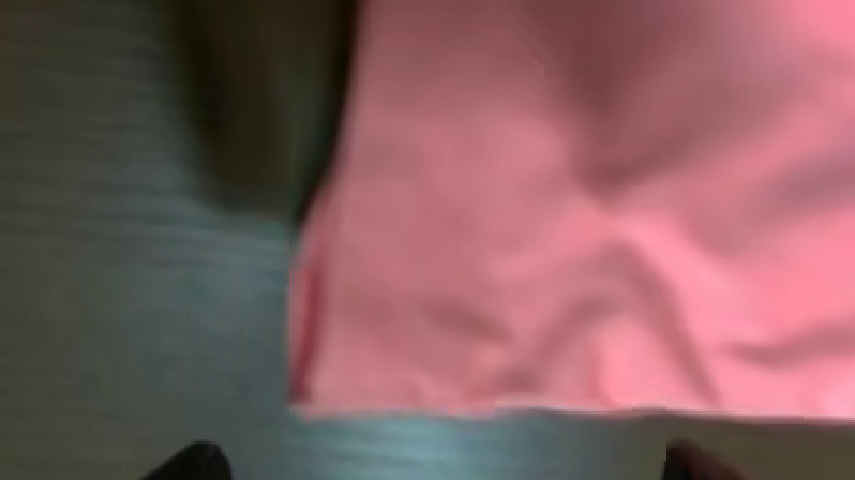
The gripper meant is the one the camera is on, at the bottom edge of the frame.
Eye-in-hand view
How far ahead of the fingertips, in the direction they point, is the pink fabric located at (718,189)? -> 5.0cm
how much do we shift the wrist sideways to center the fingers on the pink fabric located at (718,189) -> right by 5.4cm
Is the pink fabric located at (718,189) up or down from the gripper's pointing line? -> up
